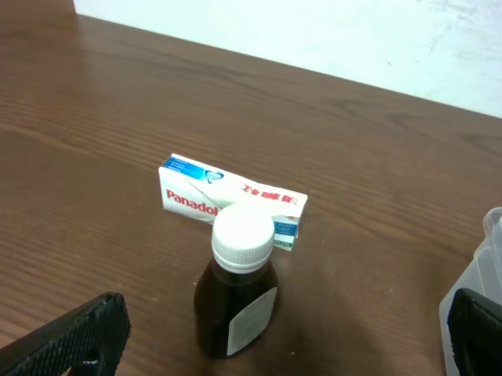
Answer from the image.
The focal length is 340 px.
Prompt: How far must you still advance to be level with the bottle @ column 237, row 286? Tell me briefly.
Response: 6 cm ahead.

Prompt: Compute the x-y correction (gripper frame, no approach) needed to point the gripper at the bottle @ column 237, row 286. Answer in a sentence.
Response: To line the gripper up with the bottle @ column 237, row 286 in its own frame, it should move 2 cm to the left and 5 cm down.

